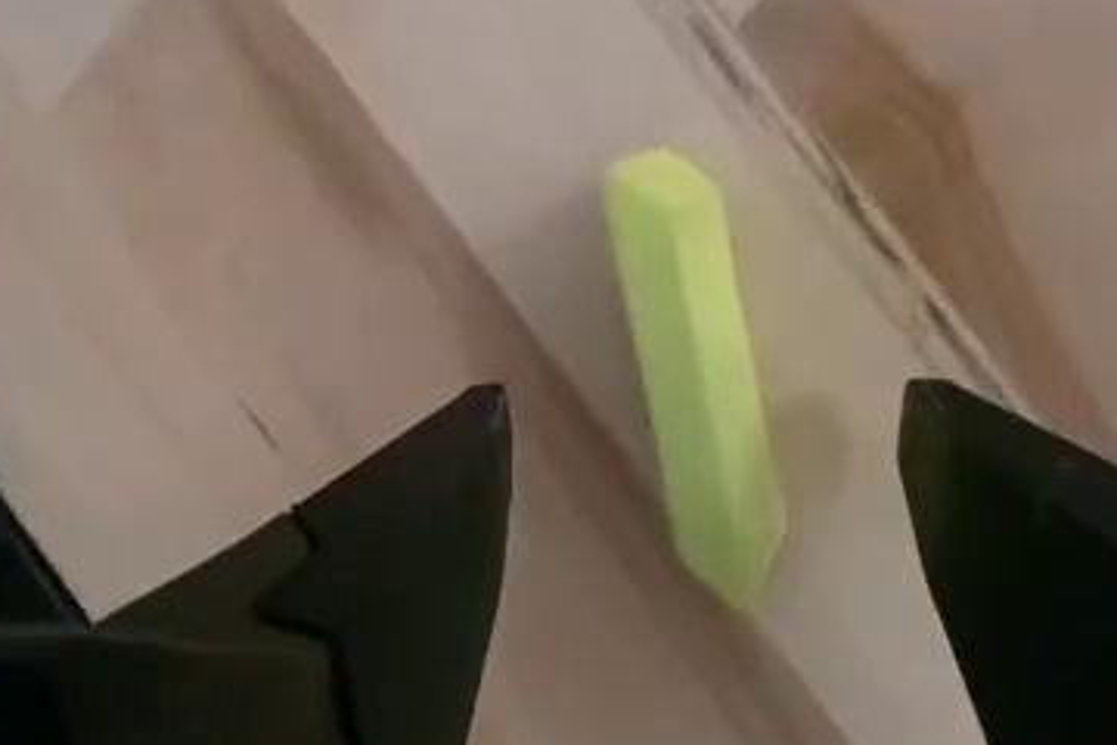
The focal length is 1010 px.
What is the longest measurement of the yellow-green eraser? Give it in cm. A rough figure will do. About 6 cm.
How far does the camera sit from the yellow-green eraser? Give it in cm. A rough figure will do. About 11 cm.
